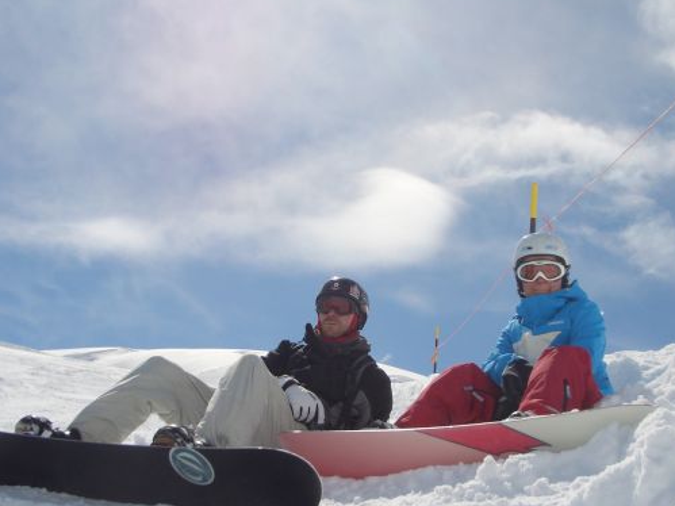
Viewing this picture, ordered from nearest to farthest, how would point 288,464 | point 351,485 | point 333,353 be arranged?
point 288,464, point 351,485, point 333,353

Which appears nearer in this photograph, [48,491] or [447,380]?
[48,491]

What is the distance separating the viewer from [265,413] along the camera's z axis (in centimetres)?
386

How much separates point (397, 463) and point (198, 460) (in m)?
1.20

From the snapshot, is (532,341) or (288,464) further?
(532,341)

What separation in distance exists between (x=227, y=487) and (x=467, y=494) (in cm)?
100

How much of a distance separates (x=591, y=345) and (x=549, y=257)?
0.84 m

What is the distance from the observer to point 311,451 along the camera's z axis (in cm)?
396

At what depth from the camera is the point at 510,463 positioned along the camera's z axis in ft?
10.7

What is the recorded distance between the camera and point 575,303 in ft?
15.9

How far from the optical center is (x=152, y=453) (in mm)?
3090

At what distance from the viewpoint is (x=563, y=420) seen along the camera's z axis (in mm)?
3473

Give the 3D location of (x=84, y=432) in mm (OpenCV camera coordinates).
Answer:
(-1243, 885, 3625)

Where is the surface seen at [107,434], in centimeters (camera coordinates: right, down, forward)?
(-115, 91, 367)

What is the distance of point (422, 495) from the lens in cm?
322

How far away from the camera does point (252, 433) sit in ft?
11.9

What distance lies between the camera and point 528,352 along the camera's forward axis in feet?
16.2

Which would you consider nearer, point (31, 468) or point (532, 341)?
point (31, 468)

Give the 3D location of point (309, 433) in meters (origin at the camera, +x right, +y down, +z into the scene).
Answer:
(-0.15, 0.99, 3.97)

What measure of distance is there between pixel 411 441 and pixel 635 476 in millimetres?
1354

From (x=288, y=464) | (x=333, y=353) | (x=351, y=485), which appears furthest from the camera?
(x=333, y=353)

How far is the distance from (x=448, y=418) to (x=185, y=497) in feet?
7.24

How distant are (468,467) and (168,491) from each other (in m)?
1.44
